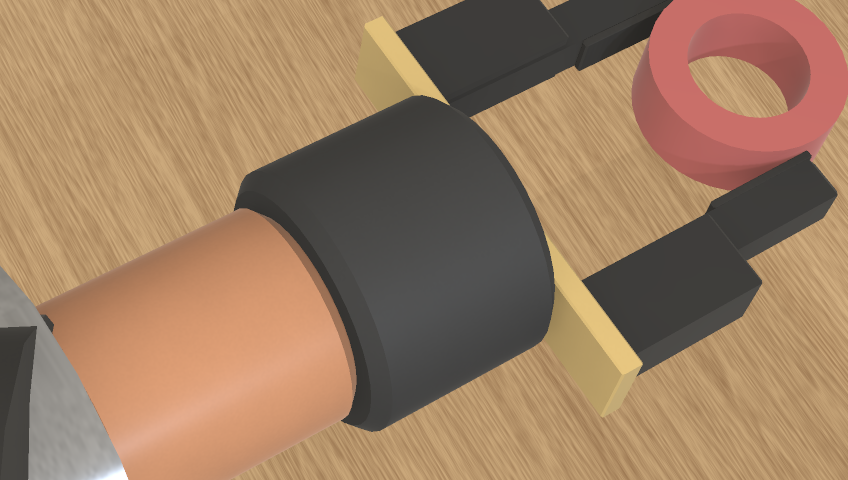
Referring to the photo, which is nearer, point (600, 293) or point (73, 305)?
point (73, 305)

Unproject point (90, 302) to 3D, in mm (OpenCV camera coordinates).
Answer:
(-71, 13, 415)

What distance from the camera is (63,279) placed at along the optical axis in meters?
1.618

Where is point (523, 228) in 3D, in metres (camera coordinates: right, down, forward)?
(0.022, -0.003, 0.434)

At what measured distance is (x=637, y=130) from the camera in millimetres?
1692

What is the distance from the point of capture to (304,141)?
1683 mm

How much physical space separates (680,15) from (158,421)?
0.177 m

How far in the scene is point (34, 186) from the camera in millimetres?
1659

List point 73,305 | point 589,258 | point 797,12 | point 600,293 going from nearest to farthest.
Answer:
point 73,305, point 600,293, point 797,12, point 589,258

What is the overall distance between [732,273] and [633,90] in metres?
0.066

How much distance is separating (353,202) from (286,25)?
1.332 metres

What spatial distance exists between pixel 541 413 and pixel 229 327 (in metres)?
1.167

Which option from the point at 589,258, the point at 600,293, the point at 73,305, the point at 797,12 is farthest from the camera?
the point at 589,258

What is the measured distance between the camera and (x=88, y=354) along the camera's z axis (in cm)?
40.5

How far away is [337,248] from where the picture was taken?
16.49 inches

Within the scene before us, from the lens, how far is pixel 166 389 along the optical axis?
16.00 inches

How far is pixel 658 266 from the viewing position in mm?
457

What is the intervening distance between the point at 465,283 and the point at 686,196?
1253mm

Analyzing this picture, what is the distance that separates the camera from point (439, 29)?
18.99 inches

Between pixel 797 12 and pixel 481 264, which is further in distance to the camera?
pixel 797 12

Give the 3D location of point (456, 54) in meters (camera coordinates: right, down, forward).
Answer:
(0.008, -0.046, 0.479)

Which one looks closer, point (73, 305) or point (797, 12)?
point (73, 305)

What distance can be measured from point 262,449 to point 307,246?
0.046 m
